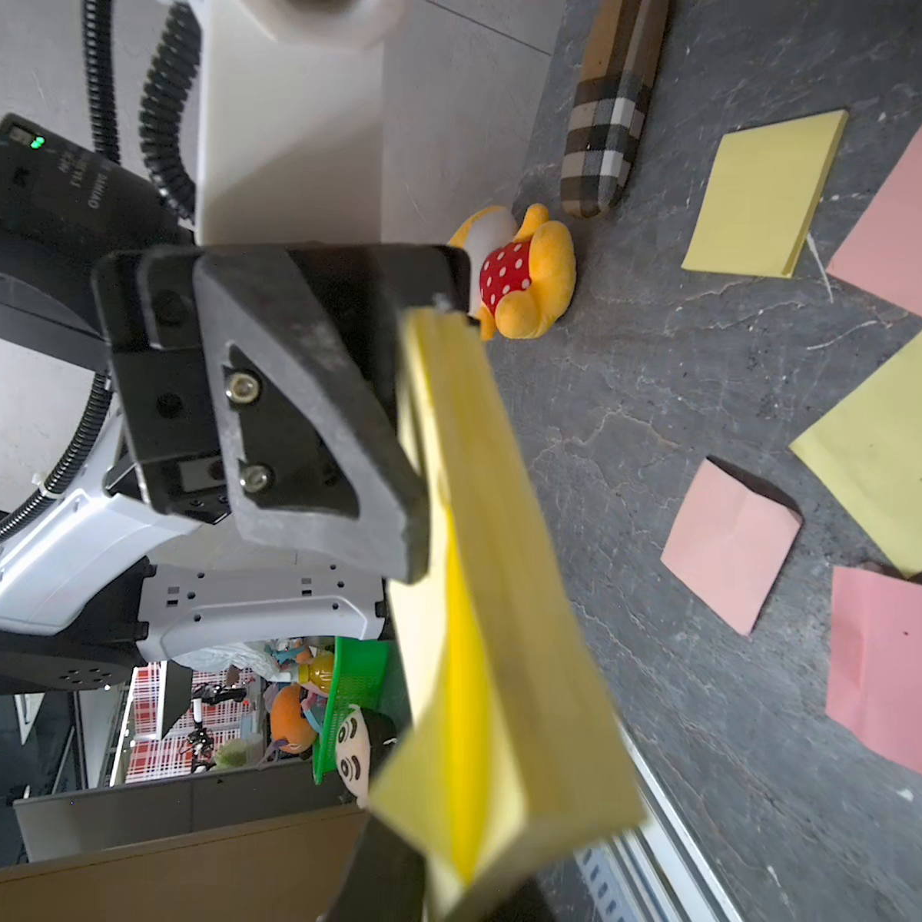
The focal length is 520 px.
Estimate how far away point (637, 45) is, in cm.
37.5
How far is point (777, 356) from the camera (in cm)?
29.5
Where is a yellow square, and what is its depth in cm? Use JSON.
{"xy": [907, 456], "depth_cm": 23.5}
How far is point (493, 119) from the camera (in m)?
0.602
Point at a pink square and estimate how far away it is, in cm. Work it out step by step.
Location: (733, 532)
Opposite edges: (700, 597), (753, 492)
Size in the image = sqrt((753 - 700)^2 + (597 - 492)^2) = 118 px
Actual size: about 7.1 cm
Depth = focal length * actual size / size in the image = 520 * 7.1 / 118 = 31.3 cm
